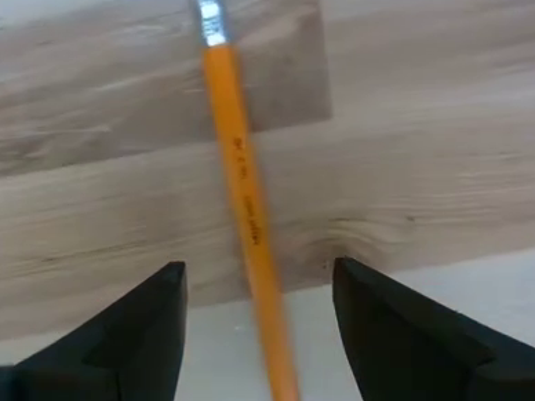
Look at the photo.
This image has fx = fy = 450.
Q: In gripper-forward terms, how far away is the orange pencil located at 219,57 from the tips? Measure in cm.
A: 1.0 cm
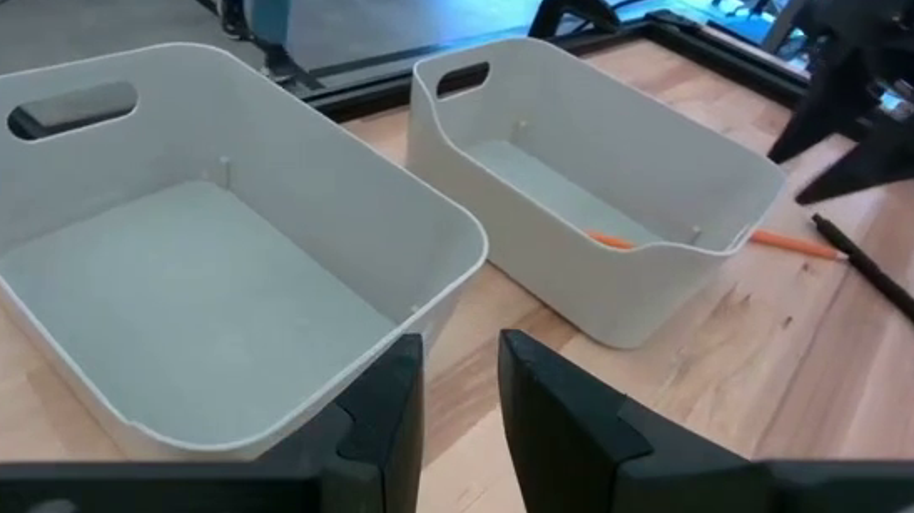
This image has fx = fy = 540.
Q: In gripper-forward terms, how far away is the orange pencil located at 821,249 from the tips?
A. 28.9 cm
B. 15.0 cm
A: A
